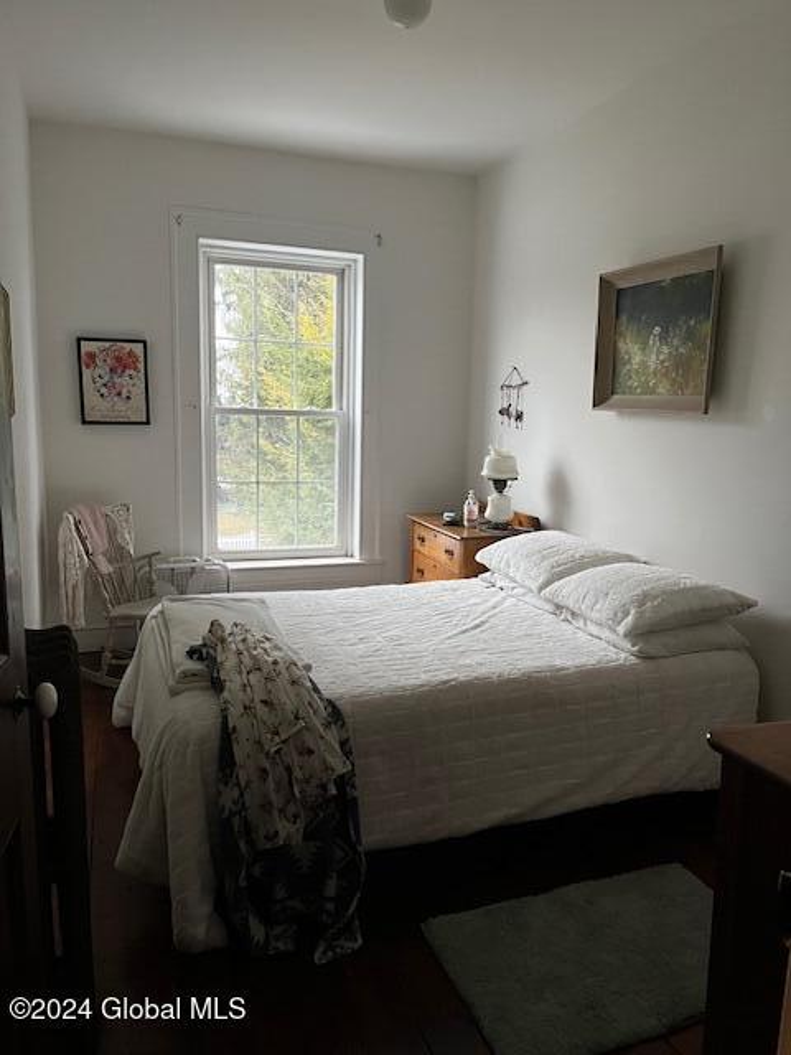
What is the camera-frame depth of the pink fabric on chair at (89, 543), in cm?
382.0
